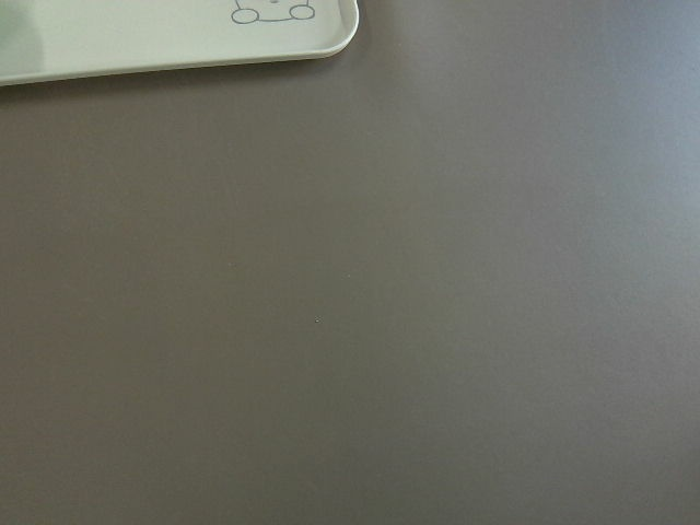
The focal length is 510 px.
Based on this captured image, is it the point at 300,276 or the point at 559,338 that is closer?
the point at 300,276

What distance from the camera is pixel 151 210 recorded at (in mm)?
327

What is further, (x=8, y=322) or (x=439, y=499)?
(x=439, y=499)

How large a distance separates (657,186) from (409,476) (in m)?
0.296

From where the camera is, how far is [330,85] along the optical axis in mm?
368

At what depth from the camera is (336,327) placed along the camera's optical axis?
33.5 centimetres

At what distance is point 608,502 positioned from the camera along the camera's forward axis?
34.7 centimetres

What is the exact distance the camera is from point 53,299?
12.08 inches

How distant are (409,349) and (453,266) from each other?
6.7 cm

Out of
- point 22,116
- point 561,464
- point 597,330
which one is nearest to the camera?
point 22,116

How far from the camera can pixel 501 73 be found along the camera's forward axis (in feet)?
1.300

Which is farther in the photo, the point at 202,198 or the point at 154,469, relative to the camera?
the point at 202,198

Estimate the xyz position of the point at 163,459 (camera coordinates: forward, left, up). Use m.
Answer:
(0.301, 0.111, -0.115)

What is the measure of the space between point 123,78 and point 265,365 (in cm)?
21.4

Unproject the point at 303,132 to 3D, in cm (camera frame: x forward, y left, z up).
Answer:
(35.7, 3.3, 9.3)

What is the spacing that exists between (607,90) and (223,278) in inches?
13.29

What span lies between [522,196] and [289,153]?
17.4cm

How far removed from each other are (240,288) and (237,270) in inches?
0.46

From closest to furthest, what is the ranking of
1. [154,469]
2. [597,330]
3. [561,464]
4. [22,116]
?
[154,469] → [22,116] → [561,464] → [597,330]

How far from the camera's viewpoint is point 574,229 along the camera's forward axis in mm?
382

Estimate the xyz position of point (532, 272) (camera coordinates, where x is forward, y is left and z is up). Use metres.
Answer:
(0.369, -0.132, -0.005)

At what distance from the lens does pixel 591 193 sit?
39.1cm

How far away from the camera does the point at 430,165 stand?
0.370m
